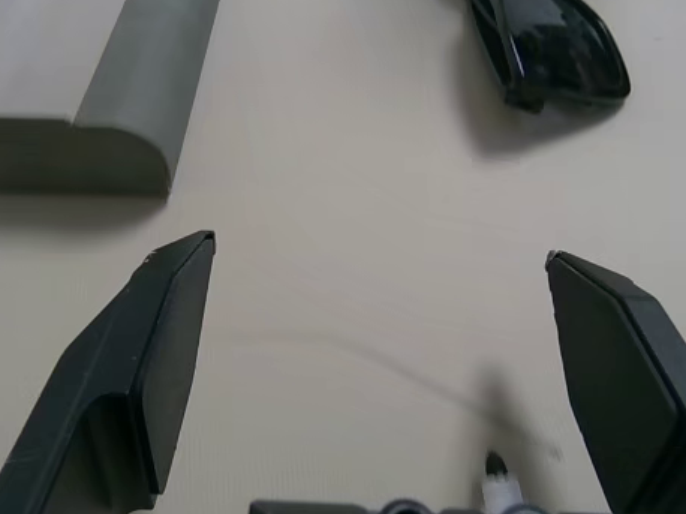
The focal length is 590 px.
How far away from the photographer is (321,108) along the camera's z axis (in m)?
0.196

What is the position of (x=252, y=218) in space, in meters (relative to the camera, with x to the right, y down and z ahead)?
(-0.026, -0.011, 0.169)

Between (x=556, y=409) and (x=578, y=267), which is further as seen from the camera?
(x=556, y=409)

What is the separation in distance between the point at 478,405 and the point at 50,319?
107 mm

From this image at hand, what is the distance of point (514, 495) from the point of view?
0.122m

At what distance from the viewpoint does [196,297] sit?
0.113 m

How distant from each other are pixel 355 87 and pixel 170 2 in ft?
0.220

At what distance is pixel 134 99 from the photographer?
15.6 cm

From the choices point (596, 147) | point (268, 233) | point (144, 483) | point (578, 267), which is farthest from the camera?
point (596, 147)

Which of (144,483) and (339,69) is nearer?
(144,483)

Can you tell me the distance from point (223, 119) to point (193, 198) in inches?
1.37

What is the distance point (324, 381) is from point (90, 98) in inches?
3.79

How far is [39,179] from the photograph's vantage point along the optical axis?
164 mm

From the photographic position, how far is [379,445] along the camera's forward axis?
0.133m

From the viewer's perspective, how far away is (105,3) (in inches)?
8.90

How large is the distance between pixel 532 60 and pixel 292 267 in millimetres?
100

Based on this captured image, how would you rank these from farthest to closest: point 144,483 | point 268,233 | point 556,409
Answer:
point 268,233 > point 556,409 > point 144,483

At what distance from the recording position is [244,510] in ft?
0.408

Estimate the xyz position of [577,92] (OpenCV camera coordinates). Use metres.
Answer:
(0.076, -0.054, 0.190)

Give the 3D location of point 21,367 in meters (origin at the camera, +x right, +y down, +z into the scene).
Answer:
(-0.077, 0.027, 0.140)

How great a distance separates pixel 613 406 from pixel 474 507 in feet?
0.145

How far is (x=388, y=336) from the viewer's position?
14.9 cm
